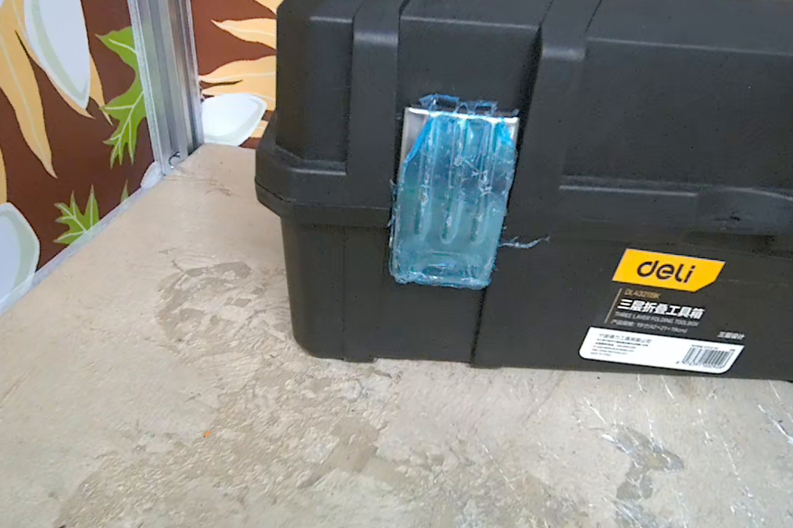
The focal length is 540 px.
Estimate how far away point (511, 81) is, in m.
0.21
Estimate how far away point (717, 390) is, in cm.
30.2
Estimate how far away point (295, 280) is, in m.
0.27
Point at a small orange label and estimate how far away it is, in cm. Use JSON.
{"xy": [653, 269], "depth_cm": 25.8}
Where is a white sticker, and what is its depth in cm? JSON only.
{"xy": [610, 346], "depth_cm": 28.7}
